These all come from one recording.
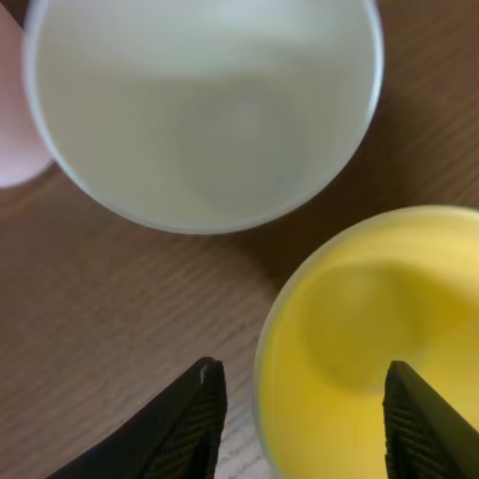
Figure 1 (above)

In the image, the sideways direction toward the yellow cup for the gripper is right.
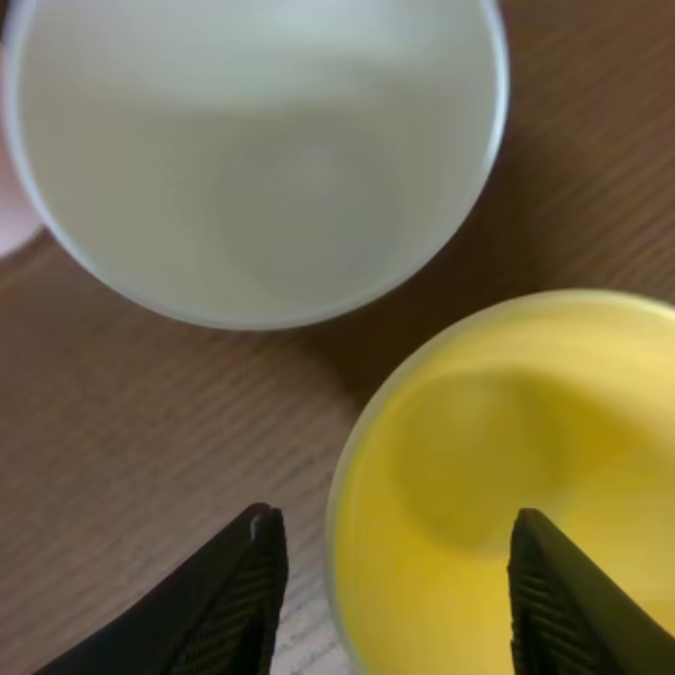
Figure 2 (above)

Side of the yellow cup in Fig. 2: right.
